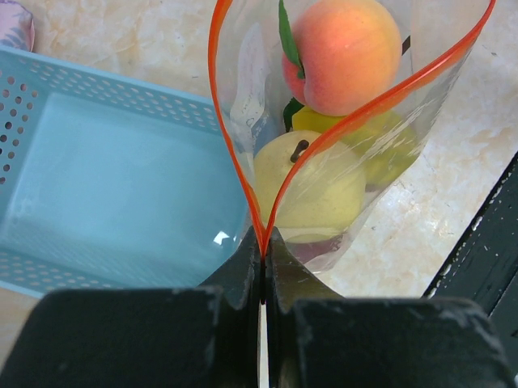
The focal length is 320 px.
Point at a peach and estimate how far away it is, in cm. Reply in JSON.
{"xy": [348, 40], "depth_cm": 18.1}
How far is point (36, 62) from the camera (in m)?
0.303
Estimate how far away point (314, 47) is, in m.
0.184
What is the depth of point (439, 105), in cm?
37.0
